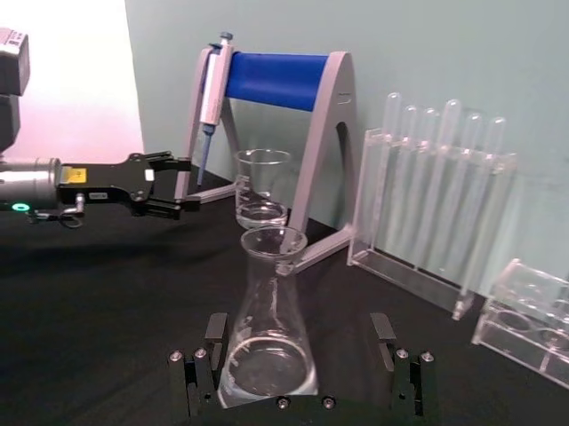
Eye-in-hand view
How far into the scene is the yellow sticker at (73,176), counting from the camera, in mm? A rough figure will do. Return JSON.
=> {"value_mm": 378}
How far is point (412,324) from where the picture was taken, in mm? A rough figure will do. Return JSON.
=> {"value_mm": 380}
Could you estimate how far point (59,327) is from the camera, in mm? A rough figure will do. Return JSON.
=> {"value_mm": 353}
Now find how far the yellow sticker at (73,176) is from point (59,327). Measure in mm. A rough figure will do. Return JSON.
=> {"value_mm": 159}
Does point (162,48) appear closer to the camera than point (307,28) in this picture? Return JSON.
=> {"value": false}
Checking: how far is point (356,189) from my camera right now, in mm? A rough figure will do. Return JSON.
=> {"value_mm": 505}
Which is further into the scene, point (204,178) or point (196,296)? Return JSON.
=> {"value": "point (204,178)"}
